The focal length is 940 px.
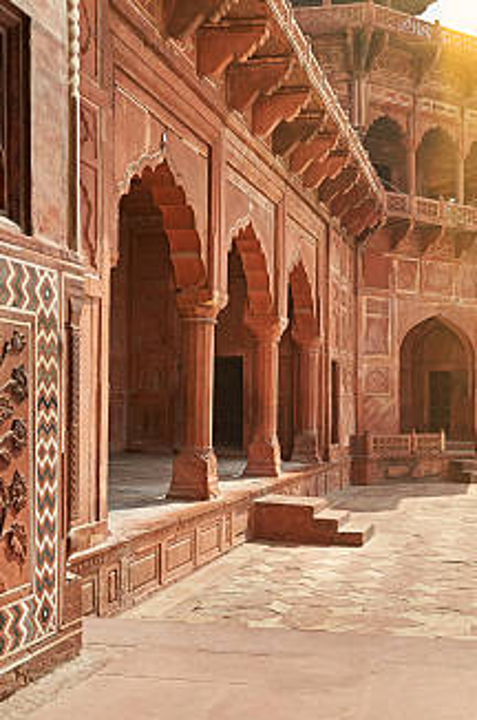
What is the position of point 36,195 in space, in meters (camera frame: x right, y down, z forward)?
(-0.80, -0.66, 3.82)

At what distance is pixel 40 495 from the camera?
12.6 ft

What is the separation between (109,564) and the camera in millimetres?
6274

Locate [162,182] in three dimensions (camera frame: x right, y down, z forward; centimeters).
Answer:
(-64, -150, 801)

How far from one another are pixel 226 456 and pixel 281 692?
11230mm

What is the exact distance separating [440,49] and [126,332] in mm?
8378

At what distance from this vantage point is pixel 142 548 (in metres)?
6.89

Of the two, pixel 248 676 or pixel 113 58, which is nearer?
pixel 248 676

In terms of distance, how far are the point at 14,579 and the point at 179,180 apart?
5.08 meters

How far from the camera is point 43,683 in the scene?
11.7 feet

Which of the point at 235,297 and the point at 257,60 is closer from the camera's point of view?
the point at 257,60

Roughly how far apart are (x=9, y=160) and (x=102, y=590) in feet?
10.9

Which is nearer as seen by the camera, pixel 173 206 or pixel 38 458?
pixel 38 458

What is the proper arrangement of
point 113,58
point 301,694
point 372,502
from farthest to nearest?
point 372,502
point 113,58
point 301,694

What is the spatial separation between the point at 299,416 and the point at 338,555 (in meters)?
5.13

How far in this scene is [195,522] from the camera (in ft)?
27.0

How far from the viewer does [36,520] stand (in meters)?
3.78

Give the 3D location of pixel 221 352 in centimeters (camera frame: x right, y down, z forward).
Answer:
(-26, -13, 1558)

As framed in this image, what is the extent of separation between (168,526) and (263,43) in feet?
14.8

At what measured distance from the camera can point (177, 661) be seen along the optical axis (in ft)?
12.2

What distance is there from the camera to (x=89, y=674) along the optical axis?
143 inches

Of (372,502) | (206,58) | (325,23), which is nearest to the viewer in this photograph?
(206,58)

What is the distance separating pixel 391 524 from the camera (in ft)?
38.2
